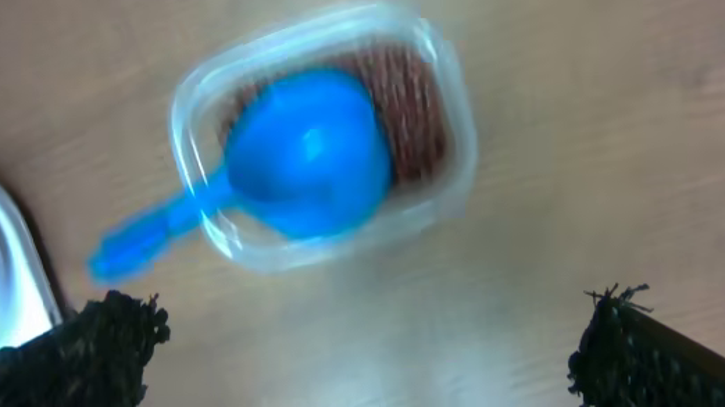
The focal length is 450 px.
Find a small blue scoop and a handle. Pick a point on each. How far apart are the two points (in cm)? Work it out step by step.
Small blue scoop: at (303, 170), depth ≈ 27.1 cm
Handle: at (136, 242), depth ≈ 23.5 cm
Difference across the image ≈ 9.0 cm
Depth difference = 27.1 - 23.5 = 3.6 cm
Straight-line distance = √(difference across the image² + depth difference²) = √(9.0² + 3.6²) = 9.7 cm
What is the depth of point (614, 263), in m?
0.317
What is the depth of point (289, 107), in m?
0.263
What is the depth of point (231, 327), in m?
0.331
